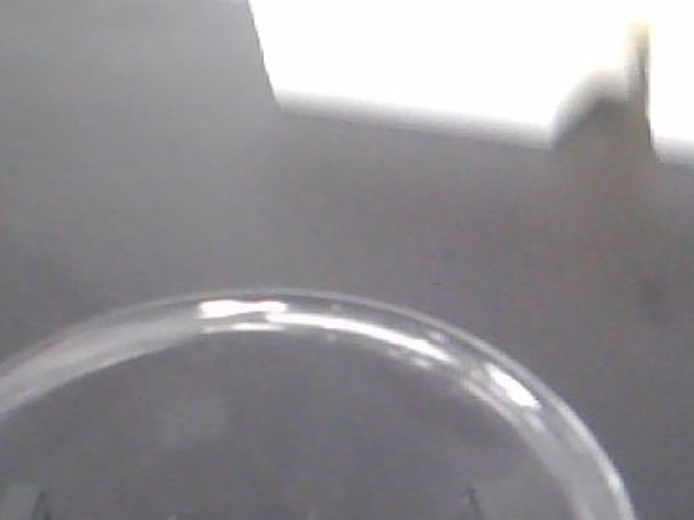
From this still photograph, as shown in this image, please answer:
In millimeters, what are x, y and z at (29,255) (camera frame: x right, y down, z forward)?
(-135, -2, 388)

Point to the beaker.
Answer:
[260,310]

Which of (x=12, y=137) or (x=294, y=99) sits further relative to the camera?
(x=12, y=137)

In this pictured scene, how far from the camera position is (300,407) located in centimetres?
11.6

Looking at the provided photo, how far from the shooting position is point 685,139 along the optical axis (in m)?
0.37

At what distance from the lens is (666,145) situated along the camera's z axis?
38.4 centimetres

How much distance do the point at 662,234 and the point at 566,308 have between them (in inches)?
2.38

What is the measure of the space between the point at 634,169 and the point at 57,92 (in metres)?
0.34

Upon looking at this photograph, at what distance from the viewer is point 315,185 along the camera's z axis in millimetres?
417

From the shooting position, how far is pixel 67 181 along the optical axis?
461 mm

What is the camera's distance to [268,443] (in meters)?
0.12

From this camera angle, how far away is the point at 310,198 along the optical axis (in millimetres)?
409

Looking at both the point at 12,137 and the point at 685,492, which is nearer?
the point at 685,492

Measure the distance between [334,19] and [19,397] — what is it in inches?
13.18

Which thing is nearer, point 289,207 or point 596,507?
point 596,507

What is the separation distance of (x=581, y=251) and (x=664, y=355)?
0.07 m

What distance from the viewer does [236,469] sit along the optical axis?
4.58 inches

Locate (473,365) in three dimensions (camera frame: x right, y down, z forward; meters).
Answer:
(0.014, 0.012, 0.108)
